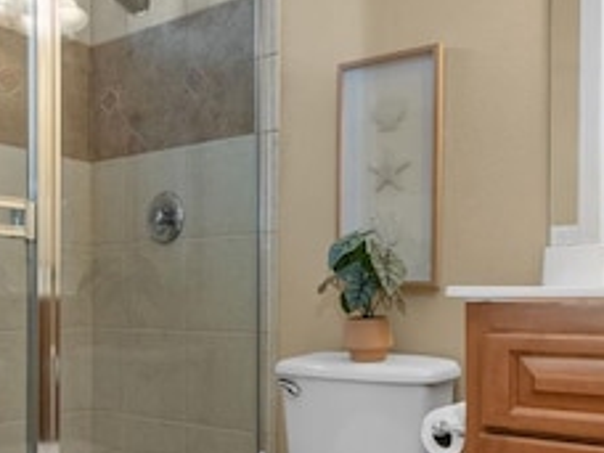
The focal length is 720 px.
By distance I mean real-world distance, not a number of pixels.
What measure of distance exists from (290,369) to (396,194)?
53cm

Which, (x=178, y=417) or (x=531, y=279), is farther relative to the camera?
(x=178, y=417)

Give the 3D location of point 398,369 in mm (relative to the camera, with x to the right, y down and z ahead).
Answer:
(224, 331, 1610)

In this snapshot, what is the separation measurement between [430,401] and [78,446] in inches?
34.3

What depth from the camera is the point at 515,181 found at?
5.60 feet

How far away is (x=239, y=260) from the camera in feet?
6.96

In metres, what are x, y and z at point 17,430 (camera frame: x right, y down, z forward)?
(-0.68, 0.49, 1.71)

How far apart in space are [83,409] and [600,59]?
1.46 metres

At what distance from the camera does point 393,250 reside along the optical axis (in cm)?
184

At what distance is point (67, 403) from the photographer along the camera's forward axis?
1.73 m

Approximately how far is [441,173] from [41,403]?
1110 millimetres

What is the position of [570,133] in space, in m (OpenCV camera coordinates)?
(0.61, -0.20, 1.62)

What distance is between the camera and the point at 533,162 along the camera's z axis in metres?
1.68

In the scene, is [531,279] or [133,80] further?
[133,80]

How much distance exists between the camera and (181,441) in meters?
2.01

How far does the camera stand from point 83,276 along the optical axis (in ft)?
6.00

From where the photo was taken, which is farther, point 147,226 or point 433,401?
point 147,226

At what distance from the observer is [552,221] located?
163 cm

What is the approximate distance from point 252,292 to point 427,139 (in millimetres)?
686

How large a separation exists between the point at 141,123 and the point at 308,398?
894 millimetres

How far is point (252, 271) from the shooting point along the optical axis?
2.13 m
